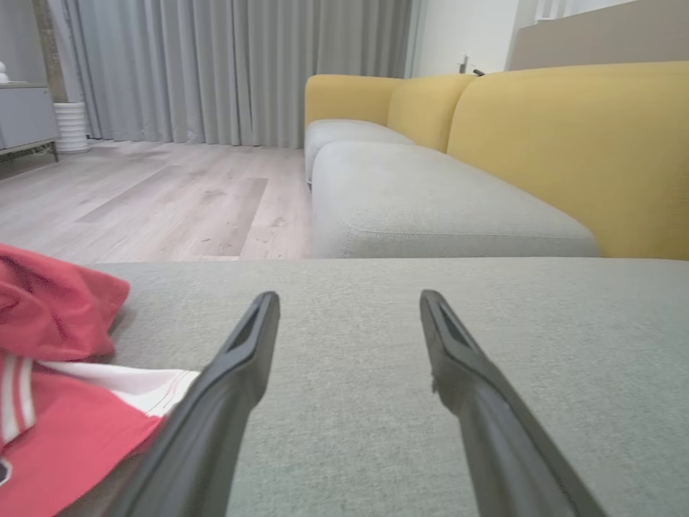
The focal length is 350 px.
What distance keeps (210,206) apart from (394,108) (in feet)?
4.844

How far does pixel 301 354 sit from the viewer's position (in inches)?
9.73

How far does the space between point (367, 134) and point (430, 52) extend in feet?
4.298

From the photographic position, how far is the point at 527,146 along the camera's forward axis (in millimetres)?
1014

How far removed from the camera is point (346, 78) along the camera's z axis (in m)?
2.703

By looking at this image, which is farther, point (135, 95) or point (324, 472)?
point (135, 95)

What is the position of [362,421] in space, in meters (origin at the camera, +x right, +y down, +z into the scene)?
(0.010, 0.094, 0.198)

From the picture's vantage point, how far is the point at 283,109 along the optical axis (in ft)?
11.032

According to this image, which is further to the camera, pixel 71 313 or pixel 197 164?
pixel 197 164

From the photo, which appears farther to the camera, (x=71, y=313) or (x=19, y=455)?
(x=71, y=313)

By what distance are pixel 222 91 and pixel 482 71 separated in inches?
92.37

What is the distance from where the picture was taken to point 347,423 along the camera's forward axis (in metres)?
0.196

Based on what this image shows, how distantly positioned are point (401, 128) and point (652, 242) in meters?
1.788

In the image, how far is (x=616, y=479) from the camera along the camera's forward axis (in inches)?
6.79

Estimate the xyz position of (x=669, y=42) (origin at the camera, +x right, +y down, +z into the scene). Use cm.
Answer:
(86.7, -57.8, 90.0)

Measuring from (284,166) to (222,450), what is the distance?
269.8 centimetres

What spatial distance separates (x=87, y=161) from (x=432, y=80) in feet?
7.660

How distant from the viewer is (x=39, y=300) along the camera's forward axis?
7.39 inches

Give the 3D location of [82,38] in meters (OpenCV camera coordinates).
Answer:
(-2.211, -1.860, 2.936)

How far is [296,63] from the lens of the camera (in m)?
3.217

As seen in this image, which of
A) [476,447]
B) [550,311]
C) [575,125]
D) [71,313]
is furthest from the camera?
[575,125]

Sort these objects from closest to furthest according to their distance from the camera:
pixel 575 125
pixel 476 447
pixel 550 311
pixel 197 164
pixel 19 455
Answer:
pixel 476 447 → pixel 19 455 → pixel 550 311 → pixel 575 125 → pixel 197 164

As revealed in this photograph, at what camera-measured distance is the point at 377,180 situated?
2.771 ft
